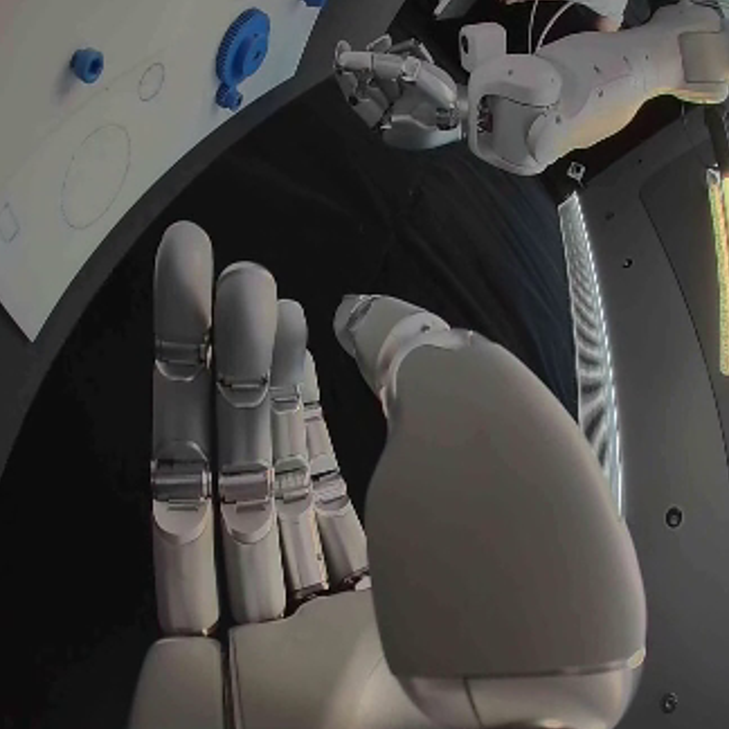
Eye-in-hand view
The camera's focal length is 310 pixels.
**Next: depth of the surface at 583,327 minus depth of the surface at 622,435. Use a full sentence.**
From the camera, the surface at 583,327 is more distant than the surface at 622,435 by 12.9 inches.

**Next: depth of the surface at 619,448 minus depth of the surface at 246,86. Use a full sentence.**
From the camera, the surface at 619,448 is more distant than the surface at 246,86 by 32.8 inches.

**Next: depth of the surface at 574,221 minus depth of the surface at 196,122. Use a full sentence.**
From the camera, the surface at 574,221 is more distant than the surface at 196,122 by 72.7 inches.

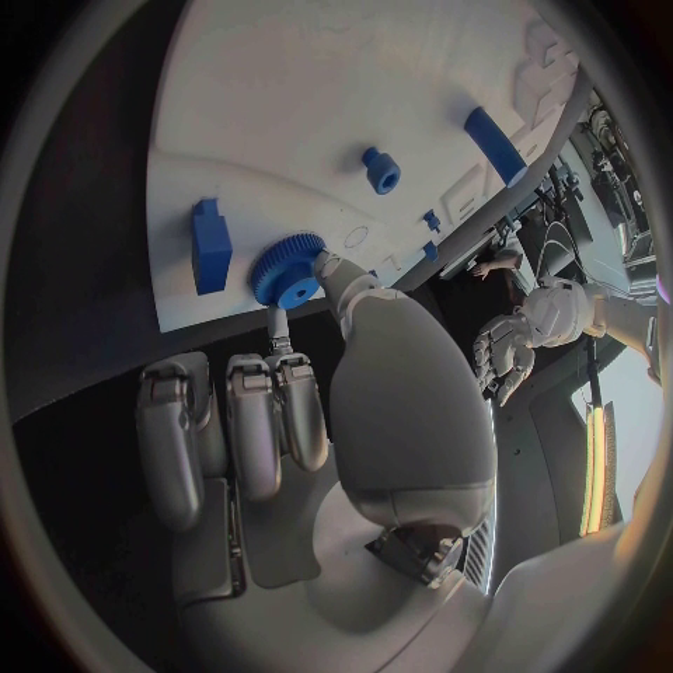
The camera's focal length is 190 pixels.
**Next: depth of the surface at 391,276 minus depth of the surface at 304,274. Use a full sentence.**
From the camera, the surface at 391,276 is more distant than the surface at 304,274 by 8.4 inches.

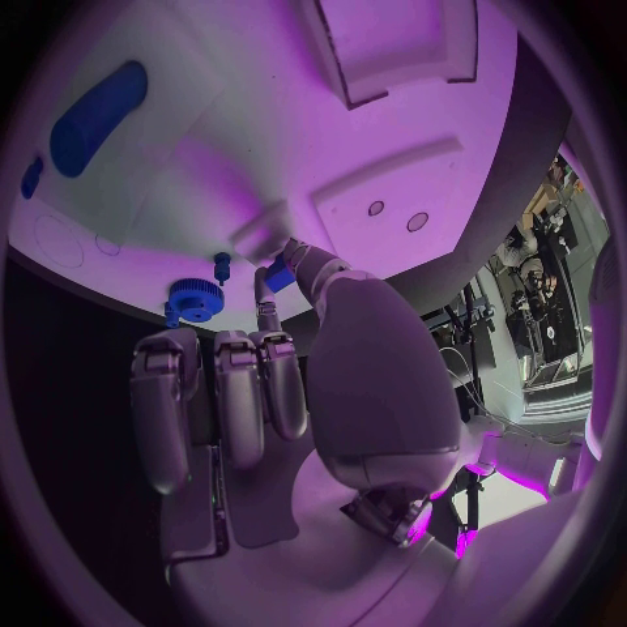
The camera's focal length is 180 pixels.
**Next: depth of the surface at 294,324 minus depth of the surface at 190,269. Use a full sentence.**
From the camera, the surface at 294,324 is more distant than the surface at 190,269 by 7.0 inches.

